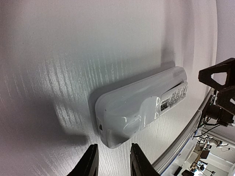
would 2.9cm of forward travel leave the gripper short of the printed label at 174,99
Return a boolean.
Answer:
True
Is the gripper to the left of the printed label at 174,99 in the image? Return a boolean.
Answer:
True
